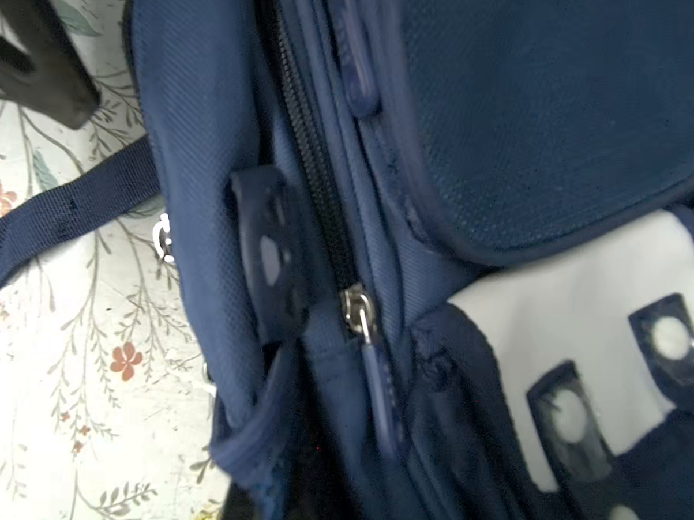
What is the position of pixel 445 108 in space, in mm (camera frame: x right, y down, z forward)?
(25, -38, 109)

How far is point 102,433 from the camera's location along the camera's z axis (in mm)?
152

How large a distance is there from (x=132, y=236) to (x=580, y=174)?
0.171 m

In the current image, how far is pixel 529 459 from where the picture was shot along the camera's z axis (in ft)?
0.402

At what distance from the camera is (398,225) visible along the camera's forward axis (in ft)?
0.368

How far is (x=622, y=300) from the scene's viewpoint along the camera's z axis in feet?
0.500

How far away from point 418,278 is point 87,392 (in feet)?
0.472

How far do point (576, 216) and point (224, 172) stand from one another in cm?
10.8

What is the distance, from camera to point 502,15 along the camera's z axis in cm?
12.3

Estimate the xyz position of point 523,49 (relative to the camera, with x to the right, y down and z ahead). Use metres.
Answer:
(0.052, -0.061, 0.129)

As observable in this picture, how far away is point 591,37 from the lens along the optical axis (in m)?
0.147

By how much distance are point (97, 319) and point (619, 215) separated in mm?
198

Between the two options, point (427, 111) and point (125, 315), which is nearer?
point (427, 111)

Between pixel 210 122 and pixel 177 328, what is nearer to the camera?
pixel 210 122

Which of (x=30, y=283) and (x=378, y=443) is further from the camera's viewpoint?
(x=30, y=283)

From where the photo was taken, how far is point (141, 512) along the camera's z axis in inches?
6.09

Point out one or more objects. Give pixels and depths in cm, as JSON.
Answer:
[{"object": "loose strap", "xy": [6, 244], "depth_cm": 14.3}]

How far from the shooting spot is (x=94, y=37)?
0.537 ft
